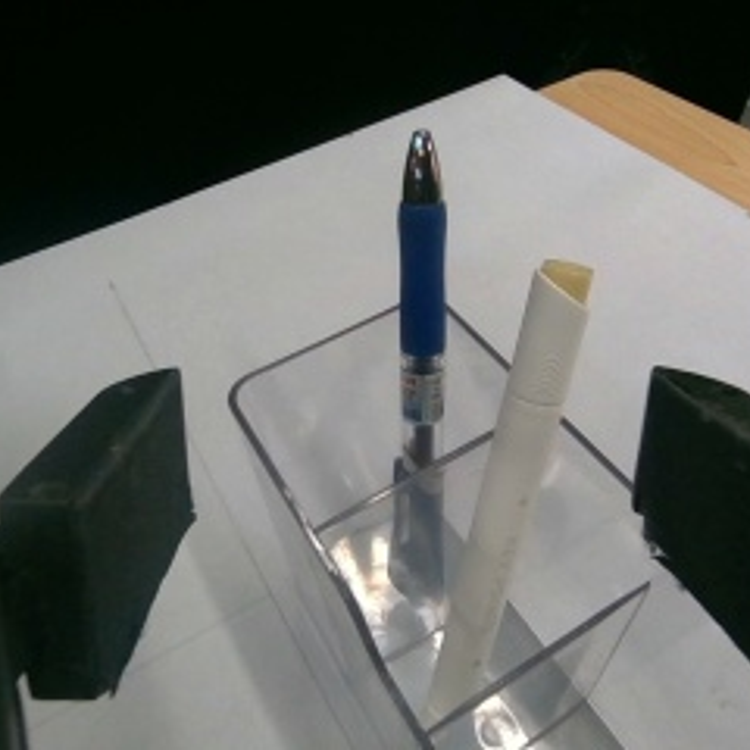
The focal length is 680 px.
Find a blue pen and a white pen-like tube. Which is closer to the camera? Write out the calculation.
Blue pen: at (414, 545), depth ~ 15.9 cm
White pen-like tube: at (560, 279), depth ~ 13.3 cm
Compare the depths: 13.3 < 15.9
Answer: white pen-like tube
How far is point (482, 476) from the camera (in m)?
0.157
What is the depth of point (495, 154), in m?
0.403
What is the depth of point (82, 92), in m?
0.702
